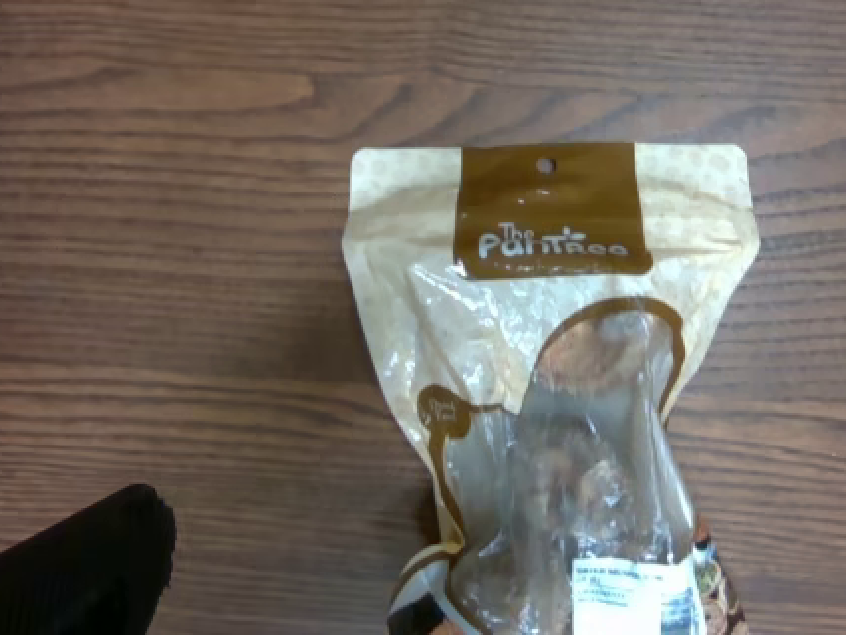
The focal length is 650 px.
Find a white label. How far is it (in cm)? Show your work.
Position in the image: (636, 600)
Edge pixels: (572, 604), (700, 604)
Span in pixels = 700 - 572 = 128 px
True span ≈ 4.5 cm
Depth = focal length × true span / span in pixels = 650 × 4.5 / 128 = 22.9 cm
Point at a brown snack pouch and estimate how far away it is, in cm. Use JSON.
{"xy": [547, 256], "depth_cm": 22.7}
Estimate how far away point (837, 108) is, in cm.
25.9
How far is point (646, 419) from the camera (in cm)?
23.4
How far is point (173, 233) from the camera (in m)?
0.259
